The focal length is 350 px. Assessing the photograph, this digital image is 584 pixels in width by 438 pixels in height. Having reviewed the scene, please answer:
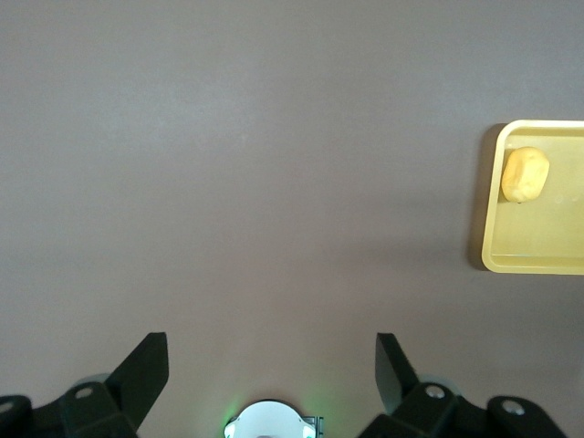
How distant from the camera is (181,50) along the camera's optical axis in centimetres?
58.9

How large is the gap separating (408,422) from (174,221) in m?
0.618

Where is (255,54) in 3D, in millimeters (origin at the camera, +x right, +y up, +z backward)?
(-65, 281, -586)

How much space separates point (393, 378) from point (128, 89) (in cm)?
64.5

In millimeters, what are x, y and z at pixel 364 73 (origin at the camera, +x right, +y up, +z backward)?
(116, 249, -586)

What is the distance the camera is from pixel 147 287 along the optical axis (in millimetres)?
678

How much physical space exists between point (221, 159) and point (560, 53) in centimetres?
58.5

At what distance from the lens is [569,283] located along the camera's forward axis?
644 mm

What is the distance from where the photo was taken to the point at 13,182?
644mm

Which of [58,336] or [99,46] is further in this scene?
[58,336]

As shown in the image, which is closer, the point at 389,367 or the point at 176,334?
the point at 389,367

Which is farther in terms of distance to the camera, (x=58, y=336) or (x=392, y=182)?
(x=58, y=336)

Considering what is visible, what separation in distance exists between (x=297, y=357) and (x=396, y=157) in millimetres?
423

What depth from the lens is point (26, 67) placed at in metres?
0.602

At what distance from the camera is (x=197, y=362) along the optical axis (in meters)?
0.707

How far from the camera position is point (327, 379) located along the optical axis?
0.703 meters

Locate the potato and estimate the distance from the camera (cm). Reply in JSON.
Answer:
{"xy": [526, 173], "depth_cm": 56.8}

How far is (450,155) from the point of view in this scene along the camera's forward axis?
0.608 meters

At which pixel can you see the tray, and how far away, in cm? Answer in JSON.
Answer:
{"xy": [492, 259], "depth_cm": 62.8}
